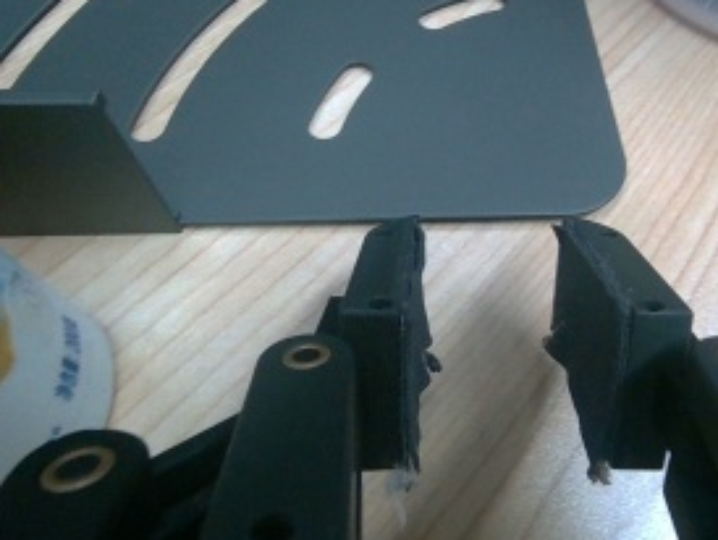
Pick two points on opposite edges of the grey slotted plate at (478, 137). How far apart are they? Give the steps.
Real span ≈ 14.5 cm
Opposite edges: (19, 83), (598, 70)
Apparent span = √((598 - 19)² + (83 - 70)²) = 579 px
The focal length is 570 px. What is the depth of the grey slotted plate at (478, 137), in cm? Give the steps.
Depth = focal length · real span / apparent span = 570 · 14.5 / 579 = 14.3 cm
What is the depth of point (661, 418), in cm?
7.5
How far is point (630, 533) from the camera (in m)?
0.099
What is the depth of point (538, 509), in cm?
10.1
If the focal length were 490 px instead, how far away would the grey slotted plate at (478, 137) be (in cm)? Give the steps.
Depth = focal length · real span / apparent span = 490 · 14.5 / 579 = 12.3 cm
